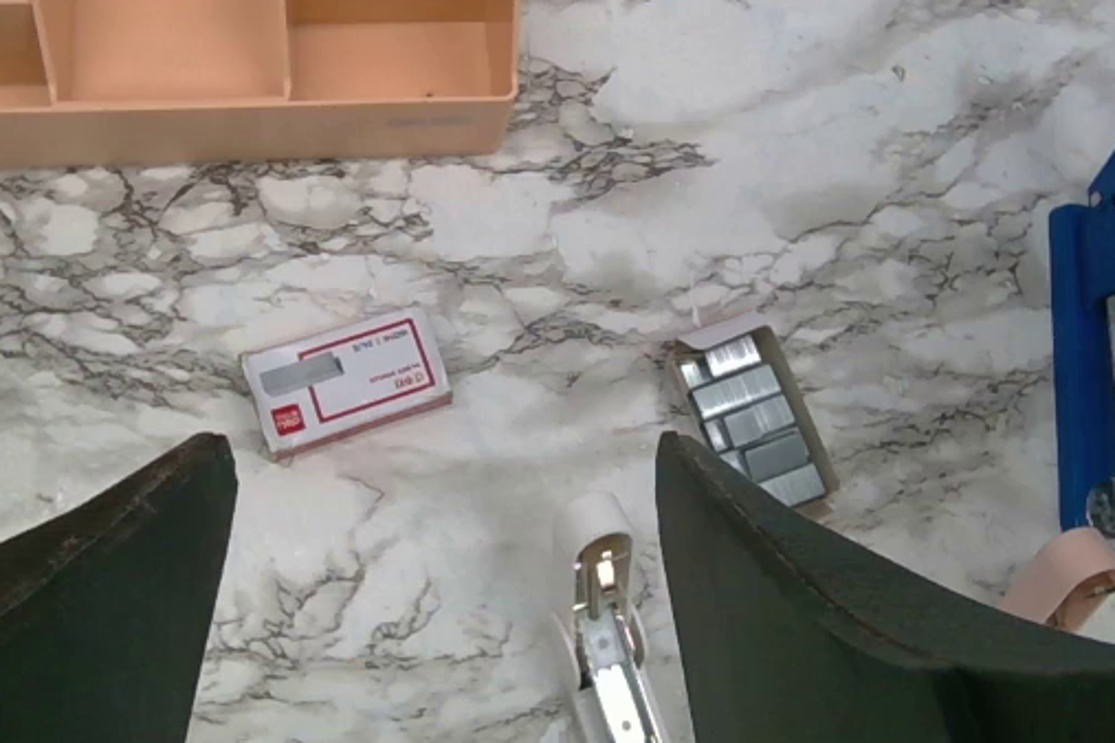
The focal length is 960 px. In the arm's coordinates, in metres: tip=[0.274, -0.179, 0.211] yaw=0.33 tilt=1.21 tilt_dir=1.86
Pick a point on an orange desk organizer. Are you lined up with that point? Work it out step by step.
Orange desk organizer: pixel (9, 3)
Spot straight below the gripper: (393, 570)
Error right in the picture ≈ -0.135 m
Error up in the picture ≈ 0.176 m
Picture right, in the arm's axes = (cos(yaw), sin(yaw)) = (cos(0.33), sin(0.33)) = (0.946, 0.324)
Picture up, in the arm's axes = (-sin(yaw), cos(yaw)) = (-0.324, 0.946)
Move = error right × picture right + error up × picture up = -0.135 × (0.946, 0.324) + 0.176 × (-0.324, 0.946) = (-0.185, 0.123) m
New position = tip + move = (0.274, -0.179) + (-0.185, 0.123) = (0.089, -0.056) m
Length of the move = √((-0.185)² + 0.123²) = 0.222 m
Lined up (within 0.02 m)? 0.222 ≥ 0.02, so no
